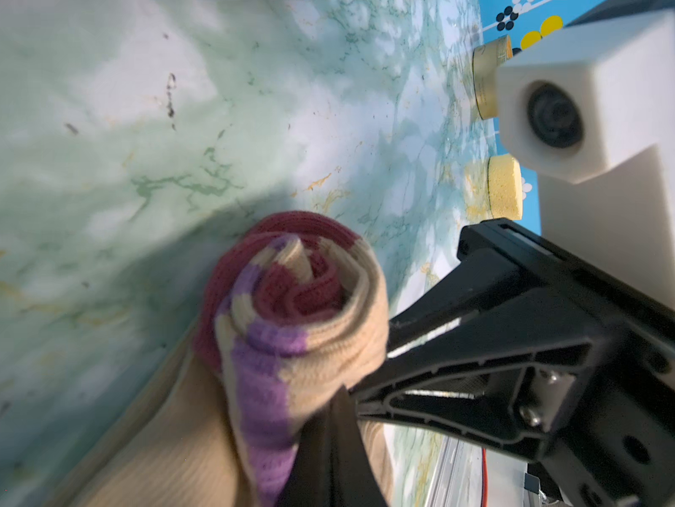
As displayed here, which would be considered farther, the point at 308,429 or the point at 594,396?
the point at 594,396

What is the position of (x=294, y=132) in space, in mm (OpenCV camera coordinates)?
(-18, -47, 115)

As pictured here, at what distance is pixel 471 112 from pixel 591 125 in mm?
352

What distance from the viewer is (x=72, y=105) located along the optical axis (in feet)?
0.197

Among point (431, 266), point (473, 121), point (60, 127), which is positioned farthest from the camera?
point (473, 121)

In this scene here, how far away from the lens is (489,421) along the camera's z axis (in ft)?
0.379

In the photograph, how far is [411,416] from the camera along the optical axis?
112 millimetres

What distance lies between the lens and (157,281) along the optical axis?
0.247 feet

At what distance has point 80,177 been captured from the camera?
62 millimetres

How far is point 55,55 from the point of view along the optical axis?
0.057m

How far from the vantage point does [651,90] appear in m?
0.062

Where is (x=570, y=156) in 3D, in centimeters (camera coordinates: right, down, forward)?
(6.1, -2.4, 7.5)

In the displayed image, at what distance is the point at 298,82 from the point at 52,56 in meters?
0.080

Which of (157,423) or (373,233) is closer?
(157,423)

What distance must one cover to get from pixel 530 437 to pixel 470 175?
0.997ft

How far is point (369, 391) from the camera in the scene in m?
0.102

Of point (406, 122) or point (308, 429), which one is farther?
point (406, 122)

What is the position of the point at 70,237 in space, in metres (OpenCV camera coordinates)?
(-0.060, -0.004, 0.061)

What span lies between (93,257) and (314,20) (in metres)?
0.126

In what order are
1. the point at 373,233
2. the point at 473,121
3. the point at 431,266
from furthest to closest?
the point at 473,121, the point at 431,266, the point at 373,233

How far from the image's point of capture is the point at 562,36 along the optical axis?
72 millimetres

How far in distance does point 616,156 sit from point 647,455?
90 mm

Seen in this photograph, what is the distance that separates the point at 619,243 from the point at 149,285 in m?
0.142
